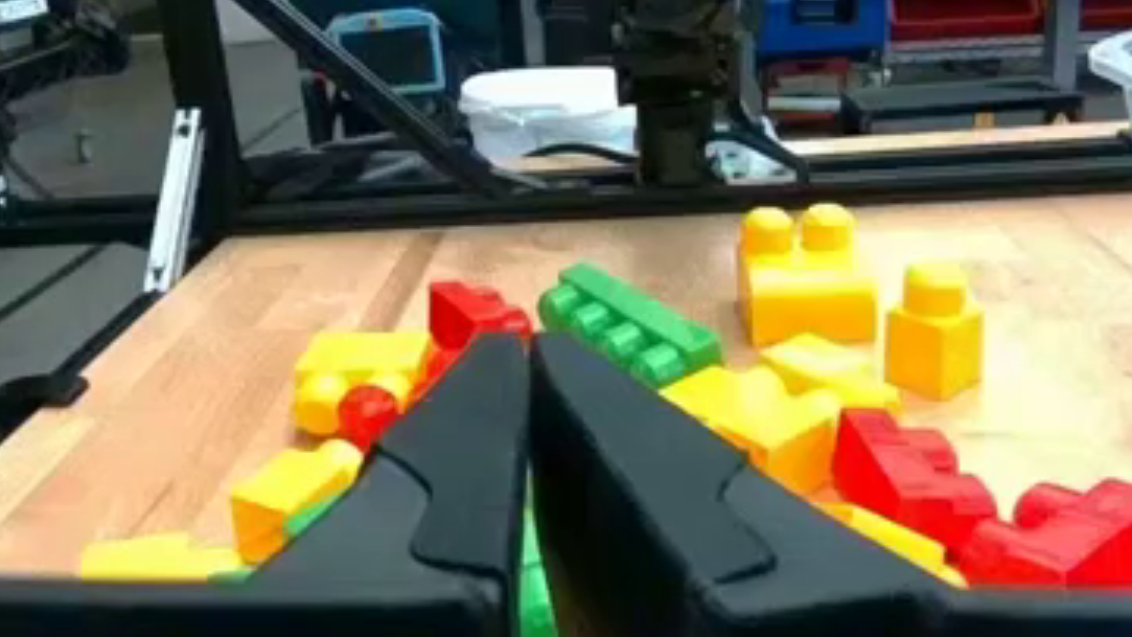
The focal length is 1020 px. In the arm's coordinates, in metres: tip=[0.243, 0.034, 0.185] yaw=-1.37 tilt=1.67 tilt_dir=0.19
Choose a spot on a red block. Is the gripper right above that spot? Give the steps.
Red block: at (1083, 538)
Going straight down, the gripper lands: below the picture
Error right in the picture ≈ 0.176 m
Error up in the picture ≈ 0.186 m
Picture right, in the arm's axes = (cos(yaw), sin(yaw)) = (cos(-1.37), sin(-1.37)) = (0.199, -0.980)
Picture up, in the arm's axes = (-sin(yaw), cos(yaw)) = (0.980, 0.199)
Move = error right × picture right + error up × picture up = 0.176 × (0.199, -0.980) + 0.186 × (0.980, 0.199) = (0.217, -0.135) m
Target = tip + move = (0.243, 0.034) + (0.217, -0.135) = (0.460, -0.101) m
Distance to move = √(0.217² + (-0.135)²) = 0.256 m
Lined up (within 0.02 m)? 0.256 ≥ 0.02, so no
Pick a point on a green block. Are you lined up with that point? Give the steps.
Green block: at (638, 331)
Going straight down, the gripper lands: below the picture
Error right in the picture ≈ 0.067 m
Error up in the picture ≈ 0.373 m
Picture right, in the arm's axes = (cos(yaw), sin(yaw)) = (cos(-1.37), sin(-1.37)) = (0.199, -0.980)
Picture up, in the arm's axes = (-sin(yaw), cos(yaw)) = (0.980, 0.199)
Move = error right × picture right + error up × picture up = 0.067 × (0.199, -0.980) + 0.373 × (0.980, 0.199) = (0.379, 0.009) m
Target = tip + move = (0.243, 0.034) + (0.379, 0.009) = (0.622, 0.043) m
Distance to move = √(0.379² + 0.009²) = 0.379 m
Lined up (within 0.02 m)? 0.379 ≥ 0.02, so no
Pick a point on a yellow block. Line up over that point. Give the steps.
Yellow block: at (813, 362)
Going straight down, the gripper lands: below the picture
Error right in the picture ≈ 0.138 m
Error up in the picture ≈ 0.325 m
Picture right, in the arm's axes = (cos(yaw), sin(yaw)) = (cos(-1.37), sin(-1.37)) = (0.199, -0.980)
Picture up, in the arm's axes = (-sin(yaw), cos(yaw)) = (0.980, 0.199)
Move = error right × picture right + error up × picture up = 0.138 × (0.199, -0.980) + 0.325 × (0.980, 0.199) = (0.346, -0.071) m
Target = tip + move = (0.243, 0.034) + (0.346, -0.071) = (0.589, -0.037) m
Distance to move = √(0.346² + (-0.071)²) = 0.353 m
Already lined up (within 0.02 m)? 0.353 ≥ 0.02, so no
